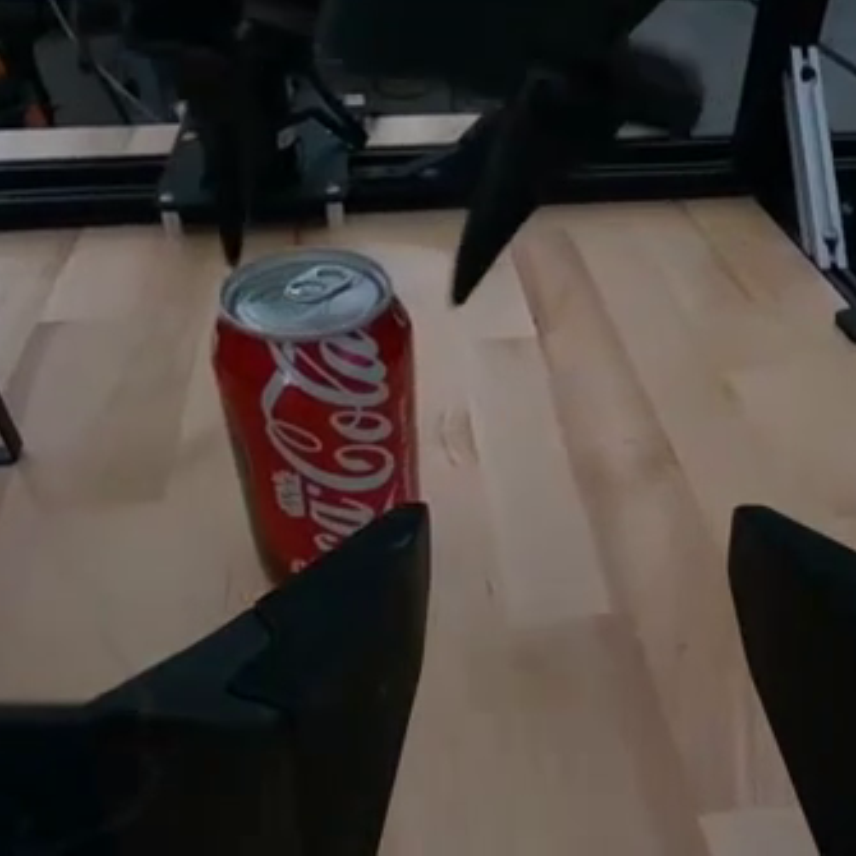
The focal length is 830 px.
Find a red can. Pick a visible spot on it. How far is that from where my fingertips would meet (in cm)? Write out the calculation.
Where the fingertips would meet: pixel (588, 548), depth ≈ 11.0 cm
Red can: pixel (315, 343), depth ≈ 24.4 cm
Forward = object depth − fingertip depth = 24.4 − 11.0 = 13.4 cm
Right of the fingertips ≈ -6.8 cm
Down from the fingertips ≈ -3.7 cm
Straight-line distance = √(forward² + right² + down²) = √(13.4² + (-6.8)² + (-3.7)²) = 15.5 cm
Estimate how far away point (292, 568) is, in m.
0.30
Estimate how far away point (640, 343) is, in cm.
46.1
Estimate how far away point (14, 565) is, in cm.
32.6
